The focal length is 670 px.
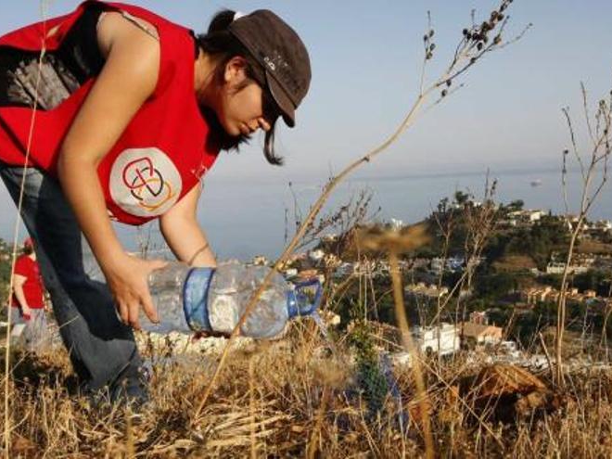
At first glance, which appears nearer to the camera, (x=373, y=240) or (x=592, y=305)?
(x=373, y=240)

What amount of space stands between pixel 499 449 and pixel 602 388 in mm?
963

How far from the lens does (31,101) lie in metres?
2.20

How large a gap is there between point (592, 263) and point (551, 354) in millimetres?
2230

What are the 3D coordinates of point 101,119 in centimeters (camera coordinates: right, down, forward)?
(-59, -32, 190)

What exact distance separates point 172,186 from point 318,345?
3.33ft

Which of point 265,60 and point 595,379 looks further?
point 595,379

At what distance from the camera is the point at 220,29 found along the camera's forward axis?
233cm

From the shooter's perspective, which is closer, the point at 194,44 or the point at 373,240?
the point at 373,240

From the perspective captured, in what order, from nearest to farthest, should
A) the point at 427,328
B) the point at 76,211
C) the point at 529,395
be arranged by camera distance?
the point at 76,211 < the point at 529,395 < the point at 427,328

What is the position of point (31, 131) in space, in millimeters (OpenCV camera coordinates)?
(-815, -291, 1963)

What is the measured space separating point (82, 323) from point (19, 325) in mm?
3892

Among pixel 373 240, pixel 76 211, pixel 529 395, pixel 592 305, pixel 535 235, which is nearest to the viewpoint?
pixel 373 240

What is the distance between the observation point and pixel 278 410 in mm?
2327

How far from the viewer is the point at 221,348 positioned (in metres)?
3.70

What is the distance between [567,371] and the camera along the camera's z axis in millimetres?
3003

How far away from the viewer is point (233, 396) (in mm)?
2304

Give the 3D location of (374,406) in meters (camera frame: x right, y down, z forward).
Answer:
(0.22, 0.56, 2.12)

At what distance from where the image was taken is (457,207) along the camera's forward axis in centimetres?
386

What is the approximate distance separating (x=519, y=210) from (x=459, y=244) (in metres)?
2.06

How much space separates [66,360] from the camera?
3.88 meters

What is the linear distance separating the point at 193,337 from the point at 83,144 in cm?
97

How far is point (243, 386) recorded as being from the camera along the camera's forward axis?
2622 mm
